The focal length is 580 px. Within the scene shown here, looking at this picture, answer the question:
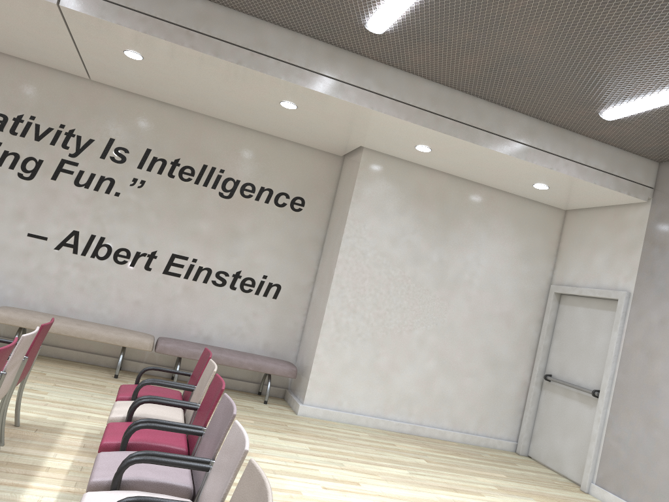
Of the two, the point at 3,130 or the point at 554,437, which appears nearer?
the point at 3,130

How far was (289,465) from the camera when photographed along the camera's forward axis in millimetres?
5202

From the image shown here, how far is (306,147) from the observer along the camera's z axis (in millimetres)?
8188

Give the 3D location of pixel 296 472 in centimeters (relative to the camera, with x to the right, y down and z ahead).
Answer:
(-33, 192, 505)

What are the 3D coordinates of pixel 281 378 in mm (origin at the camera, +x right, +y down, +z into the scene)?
(-743, 1766, 8088)

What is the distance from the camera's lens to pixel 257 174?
26.2ft

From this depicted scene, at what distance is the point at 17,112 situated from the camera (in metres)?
7.16

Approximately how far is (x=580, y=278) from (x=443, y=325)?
1929 millimetres

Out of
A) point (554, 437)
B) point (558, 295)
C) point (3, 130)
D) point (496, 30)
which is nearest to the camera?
point (496, 30)

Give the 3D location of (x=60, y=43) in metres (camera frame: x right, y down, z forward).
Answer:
(-2.92, -2.21, 6.17)

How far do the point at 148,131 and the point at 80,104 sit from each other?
880 mm

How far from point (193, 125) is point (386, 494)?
17.2 feet

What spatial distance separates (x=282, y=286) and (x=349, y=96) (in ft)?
10.4

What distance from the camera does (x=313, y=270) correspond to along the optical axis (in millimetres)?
8217

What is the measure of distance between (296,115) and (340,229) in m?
1.64

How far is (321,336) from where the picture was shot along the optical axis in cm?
737

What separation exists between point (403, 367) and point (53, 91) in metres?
5.69

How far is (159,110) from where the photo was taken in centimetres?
763

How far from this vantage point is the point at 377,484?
524 cm

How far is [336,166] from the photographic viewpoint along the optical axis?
831 cm

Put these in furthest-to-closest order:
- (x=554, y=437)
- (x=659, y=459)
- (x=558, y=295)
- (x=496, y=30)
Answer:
(x=558, y=295) > (x=554, y=437) > (x=659, y=459) > (x=496, y=30)

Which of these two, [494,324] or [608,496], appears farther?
[494,324]

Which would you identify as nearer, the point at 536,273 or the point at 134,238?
the point at 134,238
